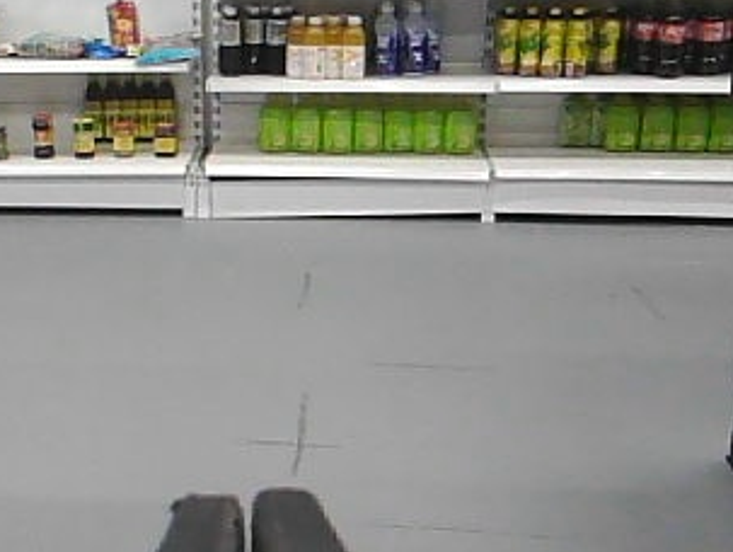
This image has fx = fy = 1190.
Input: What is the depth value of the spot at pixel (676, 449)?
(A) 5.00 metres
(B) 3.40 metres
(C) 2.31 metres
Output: (C)
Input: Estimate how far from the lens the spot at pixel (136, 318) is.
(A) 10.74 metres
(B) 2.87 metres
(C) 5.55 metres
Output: (B)
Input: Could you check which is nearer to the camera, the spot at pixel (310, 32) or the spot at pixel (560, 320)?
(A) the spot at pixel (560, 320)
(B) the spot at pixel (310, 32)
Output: (A)
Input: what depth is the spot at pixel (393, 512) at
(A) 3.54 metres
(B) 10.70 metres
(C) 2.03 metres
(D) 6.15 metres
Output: (C)
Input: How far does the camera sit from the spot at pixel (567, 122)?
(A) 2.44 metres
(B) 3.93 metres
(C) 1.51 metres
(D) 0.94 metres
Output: (B)
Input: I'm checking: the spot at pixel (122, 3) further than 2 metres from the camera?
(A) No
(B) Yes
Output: (B)
